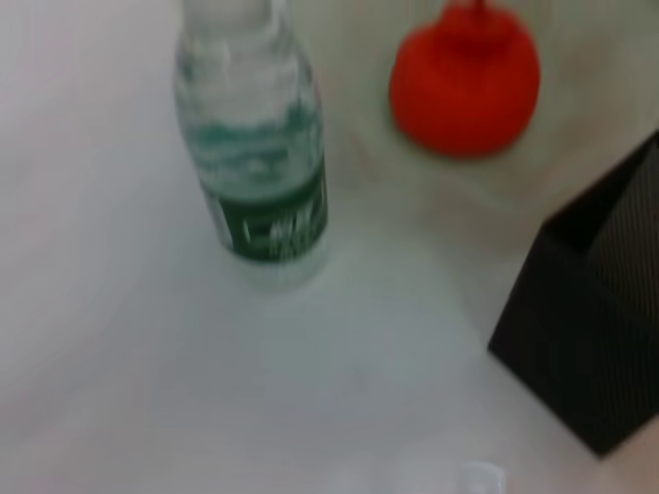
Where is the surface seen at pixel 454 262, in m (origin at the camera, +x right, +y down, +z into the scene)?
(0.065, 0.008, 0.342)

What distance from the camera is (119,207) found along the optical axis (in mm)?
369

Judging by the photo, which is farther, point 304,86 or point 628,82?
point 628,82

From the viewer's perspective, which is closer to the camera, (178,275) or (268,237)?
(268,237)

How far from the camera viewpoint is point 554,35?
394 mm

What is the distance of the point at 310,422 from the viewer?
299 millimetres

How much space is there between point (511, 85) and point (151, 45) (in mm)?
248

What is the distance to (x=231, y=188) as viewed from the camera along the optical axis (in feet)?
0.87

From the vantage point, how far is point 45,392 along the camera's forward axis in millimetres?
311

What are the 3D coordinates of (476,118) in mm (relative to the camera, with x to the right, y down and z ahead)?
(77, -71, 344)

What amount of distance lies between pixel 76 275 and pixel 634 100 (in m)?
0.35

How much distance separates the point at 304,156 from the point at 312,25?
16.2 cm

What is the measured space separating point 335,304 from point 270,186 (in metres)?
0.09

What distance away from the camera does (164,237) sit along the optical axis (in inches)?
14.03

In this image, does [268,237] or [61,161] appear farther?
[61,161]

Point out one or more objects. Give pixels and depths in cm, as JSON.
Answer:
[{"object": "bottle", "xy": [257, 176], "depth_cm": 25.9}, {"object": "pen holder", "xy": [597, 341], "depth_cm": 23.3}]

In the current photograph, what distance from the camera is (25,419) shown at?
304 mm

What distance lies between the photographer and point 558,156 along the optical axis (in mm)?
373
